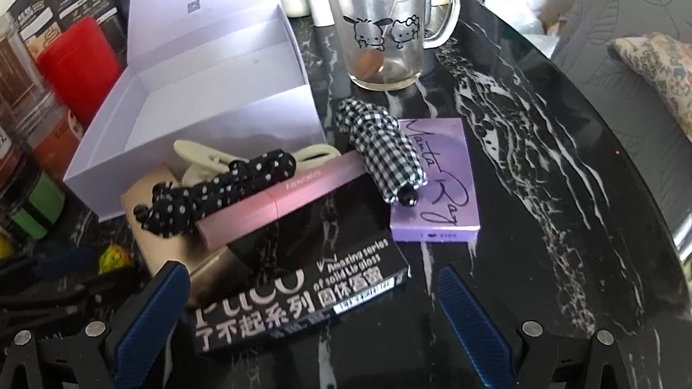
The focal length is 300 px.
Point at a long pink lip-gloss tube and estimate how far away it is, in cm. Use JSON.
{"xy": [226, 225], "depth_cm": 14.2}
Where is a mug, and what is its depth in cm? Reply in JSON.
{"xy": [378, 0], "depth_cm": 18.6}
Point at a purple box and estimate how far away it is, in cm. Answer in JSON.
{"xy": [444, 215], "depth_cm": 15.2}
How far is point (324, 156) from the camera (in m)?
0.198
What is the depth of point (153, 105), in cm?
34.5
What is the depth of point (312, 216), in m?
0.190
